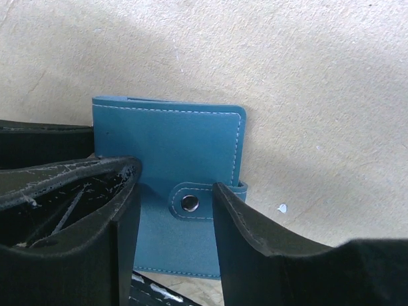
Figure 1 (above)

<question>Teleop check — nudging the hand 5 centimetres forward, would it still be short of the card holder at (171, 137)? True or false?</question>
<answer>False</answer>
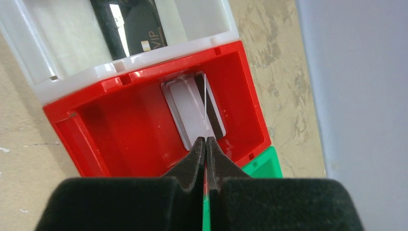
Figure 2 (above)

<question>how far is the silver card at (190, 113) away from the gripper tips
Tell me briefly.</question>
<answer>10.9 centimetres away.</answer>
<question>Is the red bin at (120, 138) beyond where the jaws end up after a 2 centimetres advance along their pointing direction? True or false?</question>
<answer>True</answer>
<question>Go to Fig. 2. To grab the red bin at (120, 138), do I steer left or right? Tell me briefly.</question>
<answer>Confirmed: left.</answer>
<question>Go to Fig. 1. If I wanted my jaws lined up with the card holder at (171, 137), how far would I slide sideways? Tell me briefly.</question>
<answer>About 0.2 centimetres to the left, I think.</answer>
